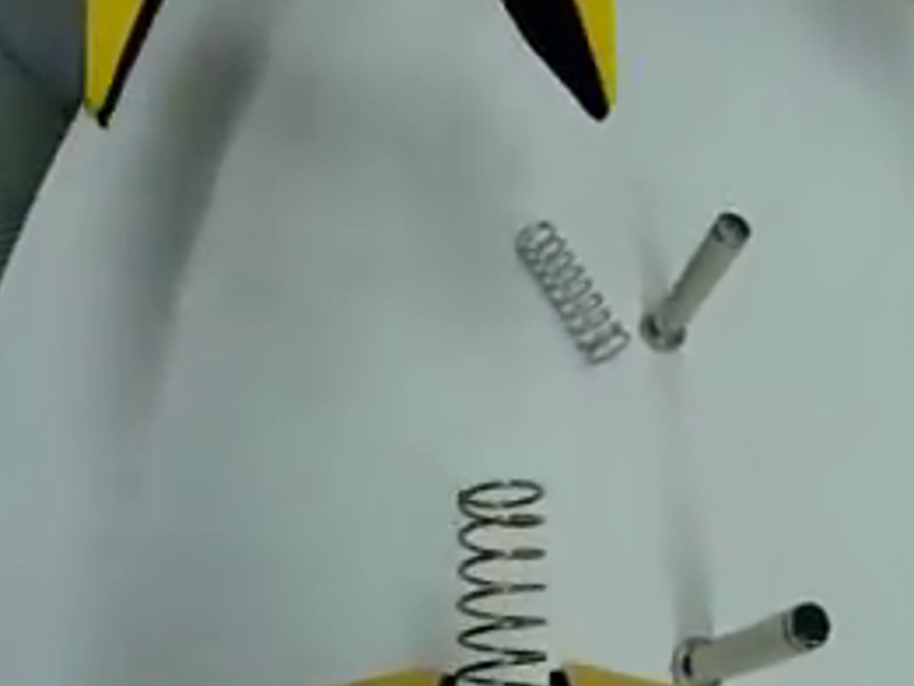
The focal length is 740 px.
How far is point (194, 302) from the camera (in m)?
0.227
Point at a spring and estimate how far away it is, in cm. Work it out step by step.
Pixel: (600, 337)
Endpoints: (525, 226), (611, 354)
Size in the image = √((611 - 525)² + (354 - 226)²) = 154 px
Actual size ≈ 5.4 cm
Distance from the camera = focal length × actual size / size in the image = 740 × 5.4 / 154 = 25.9 cm
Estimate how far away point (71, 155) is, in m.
0.250
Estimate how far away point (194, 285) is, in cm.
23.0
